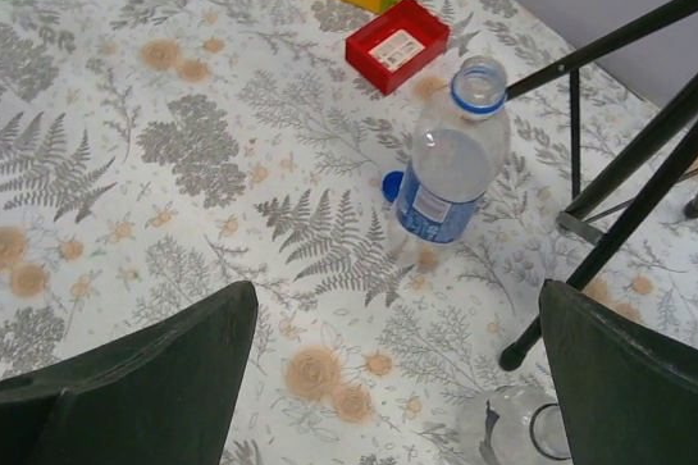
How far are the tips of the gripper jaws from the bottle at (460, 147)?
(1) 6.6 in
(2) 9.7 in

(1)

